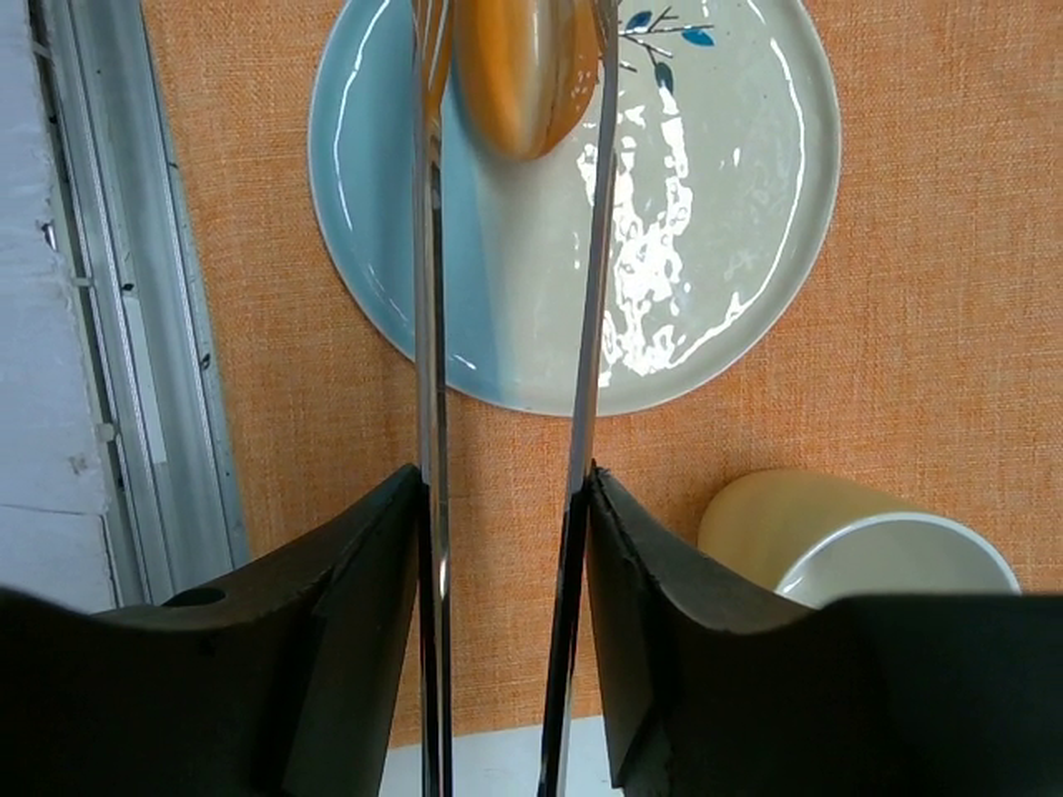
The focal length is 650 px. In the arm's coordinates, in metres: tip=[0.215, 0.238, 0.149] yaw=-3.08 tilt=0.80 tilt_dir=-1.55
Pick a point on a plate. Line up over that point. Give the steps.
Plate: at (731, 249)
Going straight down, the gripper lands at: (503, 422)
Error right in the image: about 0.093 m
Error up in the image: about 0.072 m
Image right, in the arm's axes = (cos(yaw), sin(yaw)) = (cos(-3.08), sin(-3.08)) = (-0.998, -0.062)
Image up, in the arm's axes = (-sin(yaw), cos(yaw)) = (0.062, -0.998)
Move = error right * image right + error up * image up = 0.093 * (-0.998, -0.062) + 0.072 * (0.062, -0.998) = (-0.088, -0.078) m
Target = tip + move = (0.215, 0.238) + (-0.088, -0.078) = (0.127, 0.160) m
Length of the move = sqrt((-0.088)^2 + (-0.078)^2) = 0.118 m
Lined up before moving (within 0.02 m)? 0.118 >= 0.02, so no
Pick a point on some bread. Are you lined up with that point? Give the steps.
Bread: at (522, 67)
Going straight down, the gripper lands at: (503, 422)
Error right in the image: about 0.006 m
Error up in the image: about 0.122 m
Image right, in the arm's axes = (cos(yaw), sin(yaw)) = (cos(-3.08), sin(-3.08)) = (-0.998, -0.062)
Image up, in the arm's axes = (-sin(yaw), cos(yaw)) = (0.062, -0.998)
Move = error right * image right + error up * image up = 0.006 * (-0.998, -0.062) + 0.122 * (0.062, -0.998) = (0.002, -0.122) m
Target = tip + move = (0.215, 0.238) + (0.002, -0.122) = (0.217, 0.116) m
Length of the move = sqrt(0.002^2 + (-0.122)^2) = 0.122 m
Lined up (within 0.02 m)? 0.122 >= 0.02, so no
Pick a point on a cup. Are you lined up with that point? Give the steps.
Cup: at (831, 532)
Going straight down, the gripper lands at: (503, 422)
Error right in the image: about 0.094 m
Error up in the image: about -0.021 m
Image right, in the arm's axes = (cos(yaw), sin(yaw)) = (cos(-3.08), sin(-3.08)) = (-0.998, -0.062)
Image up, in the arm's axes = (-sin(yaw), cos(yaw)) = (0.062, -0.998)
Move = error right * image right + error up * image up = 0.094 * (-0.998, -0.062) + (-0.021) * (0.062, -0.998) = (-0.095, 0.015) m
Target = tip + move = (0.215, 0.238) + (-0.095, 0.015) = (0.120, 0.253) m
Length of the move = sqrt((-0.095)^2 + 0.015^2) = 0.096 m
Lined up (within 0.02 m)? 0.096 >= 0.02, so no
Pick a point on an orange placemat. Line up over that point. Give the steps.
Orange placemat: at (930, 332)
Going straight down, the gripper lands at: (503, 422)
Error right in the image: about 0.182 m
Error up in the image: about 0.040 m
Image right, in the arm's axes = (cos(yaw), sin(yaw)) = (cos(-3.08), sin(-3.08)) = (-0.998, -0.062)
Image up, in the arm's axes = (-sin(yaw), cos(yaw)) = (0.062, -0.998)
Move = error right * image right + error up * image up = 0.182 * (-0.998, -0.062) + 0.040 * (0.062, -0.998) = (-0.179, -0.051) m
Target = tip + move = (0.215, 0.238) + (-0.179, -0.051) = (0.036, 0.187) m
Length of the move = sqrt((-0.179)^2 + (-0.051)^2) = 0.186 m
Lined up before moving (within 0.02 m)? 0.186 >= 0.02, so no
